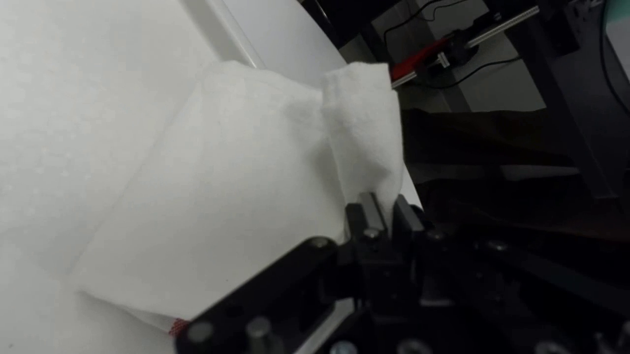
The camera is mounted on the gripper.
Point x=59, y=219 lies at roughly 8.0 in from the camera.
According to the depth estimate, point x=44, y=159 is 8.1 in from the camera.
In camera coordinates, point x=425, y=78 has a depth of 13.2 in.
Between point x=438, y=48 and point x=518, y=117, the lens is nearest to point x=438, y=48.
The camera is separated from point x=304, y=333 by 4.5 in.
